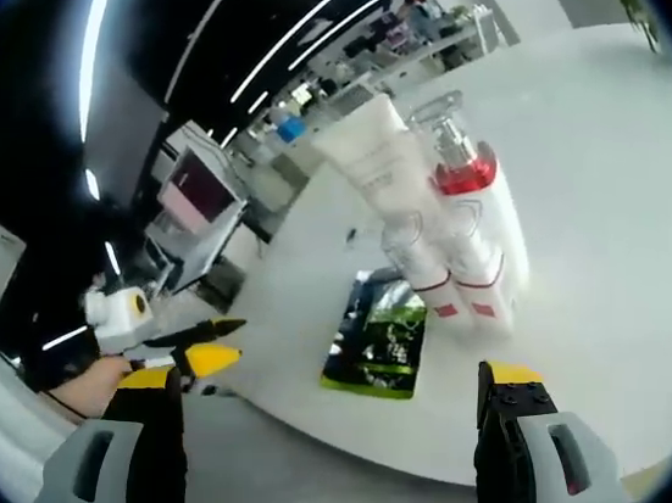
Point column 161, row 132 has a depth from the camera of 47 centimetres.
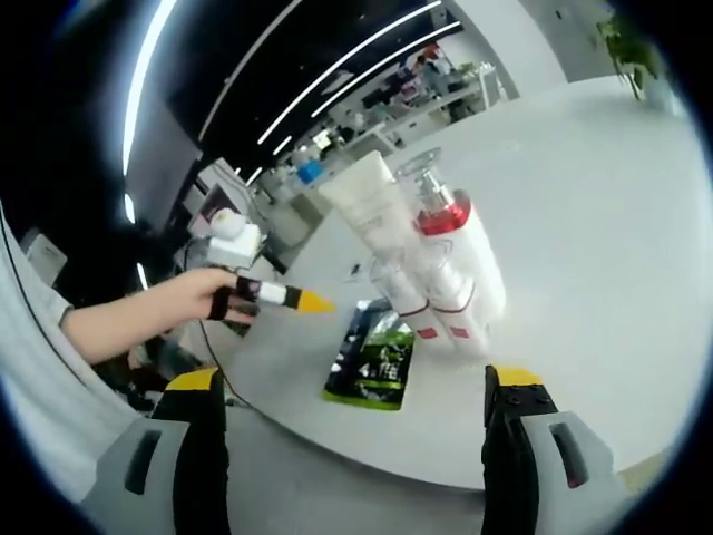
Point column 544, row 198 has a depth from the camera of 25 centimetres.
